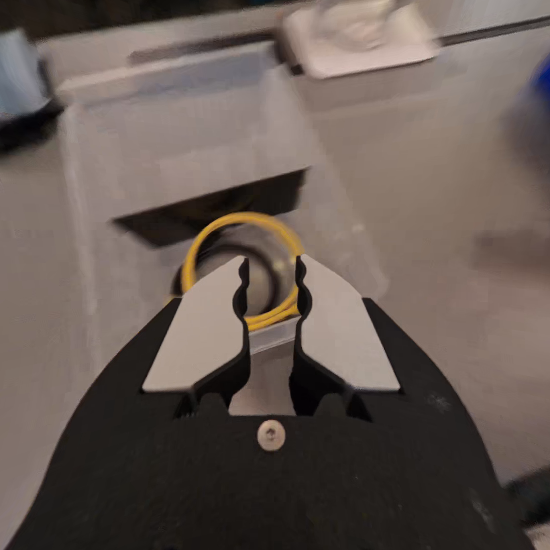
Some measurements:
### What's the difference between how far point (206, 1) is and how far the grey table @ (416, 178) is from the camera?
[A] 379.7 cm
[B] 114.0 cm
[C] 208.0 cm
B

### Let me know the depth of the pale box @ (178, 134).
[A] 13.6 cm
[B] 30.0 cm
B

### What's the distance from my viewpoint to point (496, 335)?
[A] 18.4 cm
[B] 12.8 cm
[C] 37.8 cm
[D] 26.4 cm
D

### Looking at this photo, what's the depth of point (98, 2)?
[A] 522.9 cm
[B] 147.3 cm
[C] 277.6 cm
B

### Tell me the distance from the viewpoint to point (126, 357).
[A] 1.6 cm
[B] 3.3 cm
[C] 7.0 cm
C

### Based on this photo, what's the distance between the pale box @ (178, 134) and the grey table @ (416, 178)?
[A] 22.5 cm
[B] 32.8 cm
B

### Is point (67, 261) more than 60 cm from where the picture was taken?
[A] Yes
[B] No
B

